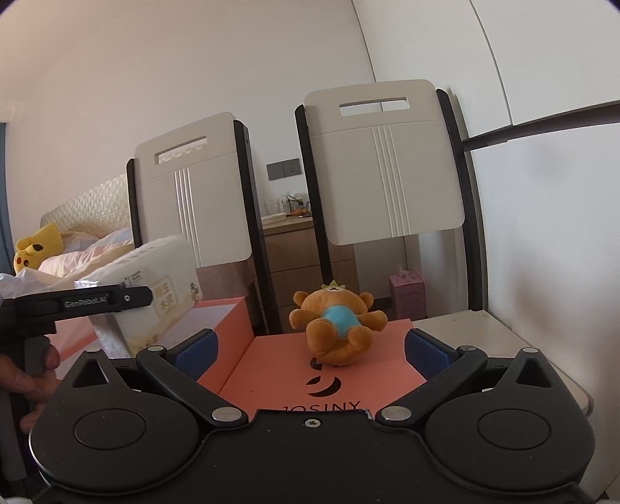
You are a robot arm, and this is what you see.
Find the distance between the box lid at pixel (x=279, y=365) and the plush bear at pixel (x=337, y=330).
12.3 centimeters

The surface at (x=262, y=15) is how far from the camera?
118.2 centimeters

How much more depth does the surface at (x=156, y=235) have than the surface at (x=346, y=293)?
11.6 centimeters

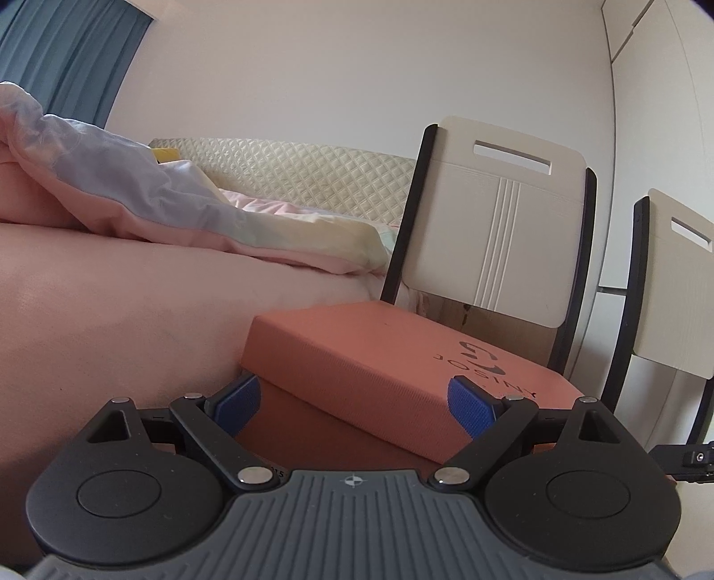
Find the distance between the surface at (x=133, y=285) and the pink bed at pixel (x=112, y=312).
4.3 centimeters

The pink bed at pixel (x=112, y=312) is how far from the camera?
12.6 centimeters

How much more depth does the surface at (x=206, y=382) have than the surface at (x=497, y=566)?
12.8 centimeters

